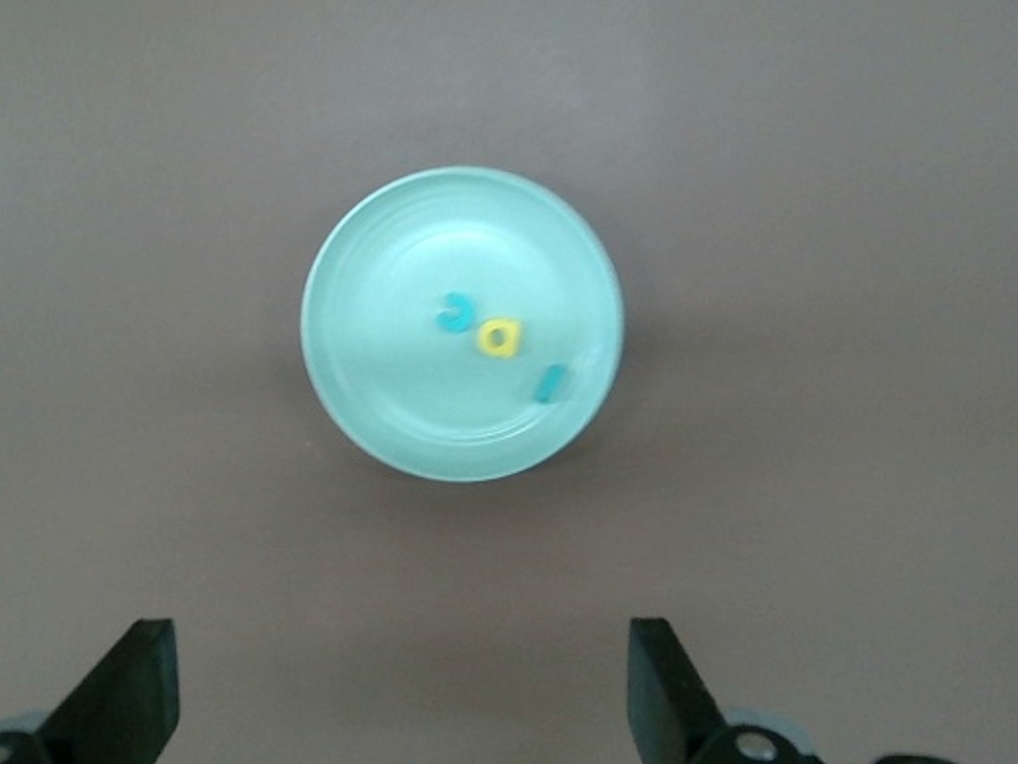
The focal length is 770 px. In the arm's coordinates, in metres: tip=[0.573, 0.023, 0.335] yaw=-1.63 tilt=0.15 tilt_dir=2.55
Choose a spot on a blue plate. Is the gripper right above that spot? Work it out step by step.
Blue plate: pixel (462, 305)
Where the gripper would land: (477, 328)
Error right in the image ≈ -0.010 m
Error up in the image ≈ 0.014 m
Image right, in the arm's axes = (cos(yaw), sin(yaw)) = (cos(-1.63), sin(-1.63)) = (-0.059, -0.998)
Image up, in the arm's axes = (-sin(yaw), cos(yaw)) = (0.998, -0.059)
Move = error right * image right + error up * image up = -0.010 * (-0.059, -0.998) + 0.014 * (0.998, -0.059) = (0.015, 0.009) m
New position = tip + move = (0.573, 0.023) + (0.015, 0.009) = (0.588, 0.032) m
Distance to move = sqrt(0.015^2 + 0.009^2) = 0.017 m
Lined up (within 0.02 m)? 0.017 < 0.02, so yes
